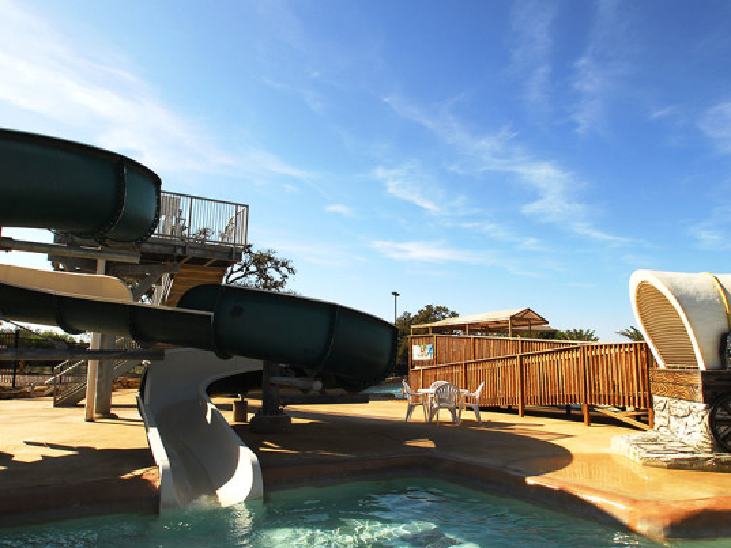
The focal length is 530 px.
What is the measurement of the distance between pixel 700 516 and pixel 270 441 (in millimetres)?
5915

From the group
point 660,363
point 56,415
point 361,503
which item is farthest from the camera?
point 56,415

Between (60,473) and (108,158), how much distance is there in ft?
11.9

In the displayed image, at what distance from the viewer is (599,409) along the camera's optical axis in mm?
10633

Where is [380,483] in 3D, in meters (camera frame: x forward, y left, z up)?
(6.77, -0.20, -2.67)

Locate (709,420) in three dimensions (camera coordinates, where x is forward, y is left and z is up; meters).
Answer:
(6.45, -4.24, -1.81)

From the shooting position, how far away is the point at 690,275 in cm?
715

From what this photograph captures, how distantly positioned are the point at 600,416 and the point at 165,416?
9.36 m

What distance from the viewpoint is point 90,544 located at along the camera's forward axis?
15.0 ft

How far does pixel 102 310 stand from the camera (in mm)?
8060

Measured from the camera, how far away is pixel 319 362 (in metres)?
7.50

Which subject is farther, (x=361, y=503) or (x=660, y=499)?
(x=361, y=503)

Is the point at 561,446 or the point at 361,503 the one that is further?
the point at 561,446

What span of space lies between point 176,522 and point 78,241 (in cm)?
965

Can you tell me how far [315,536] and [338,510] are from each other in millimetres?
831

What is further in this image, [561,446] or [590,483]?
[561,446]

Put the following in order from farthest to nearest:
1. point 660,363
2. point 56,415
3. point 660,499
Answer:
point 56,415 → point 660,363 → point 660,499

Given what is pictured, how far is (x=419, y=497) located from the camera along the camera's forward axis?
6186mm

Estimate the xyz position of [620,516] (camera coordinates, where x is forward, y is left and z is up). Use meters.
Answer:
(4.80, -2.33, -2.21)

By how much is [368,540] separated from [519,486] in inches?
80.8

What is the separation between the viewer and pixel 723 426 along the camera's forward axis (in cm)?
644

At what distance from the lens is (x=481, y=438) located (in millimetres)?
8819

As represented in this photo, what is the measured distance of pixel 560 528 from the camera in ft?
16.2
